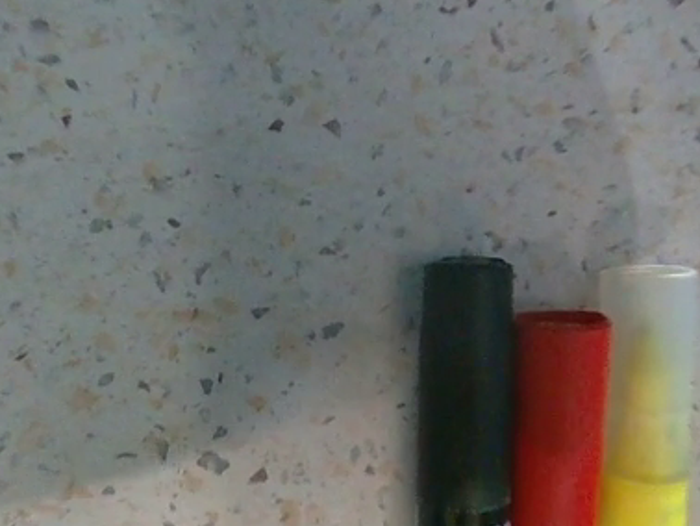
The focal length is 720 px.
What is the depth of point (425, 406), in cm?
11.1
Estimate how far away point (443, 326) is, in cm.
10.7
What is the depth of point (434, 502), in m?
0.112
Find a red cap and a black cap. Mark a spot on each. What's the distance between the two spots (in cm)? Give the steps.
Red cap: at (563, 347), depth ≈ 11.0 cm
Black cap: at (465, 350), depth ≈ 10.8 cm
Gap in the image plane ≈ 1.5 cm
Depth gap = 11.0 - 10.8 = 0.2 cm
Total distance = √(gap in the image plane² + depth gap²) = √(1.5² + 0.2²) = 1.5 cm
